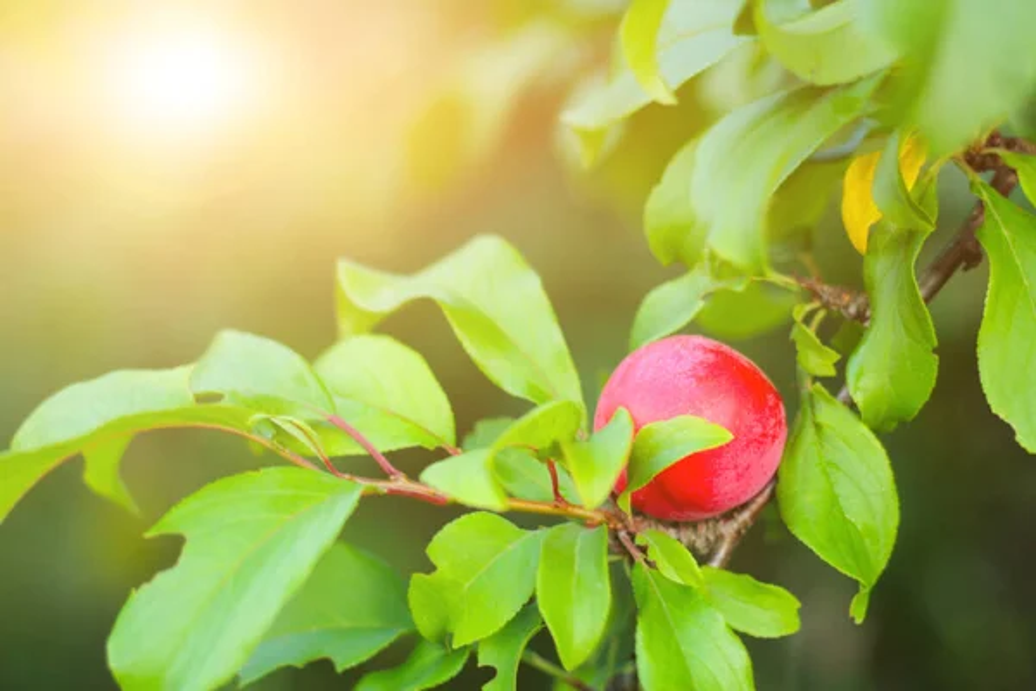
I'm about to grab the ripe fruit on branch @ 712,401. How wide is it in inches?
1.8
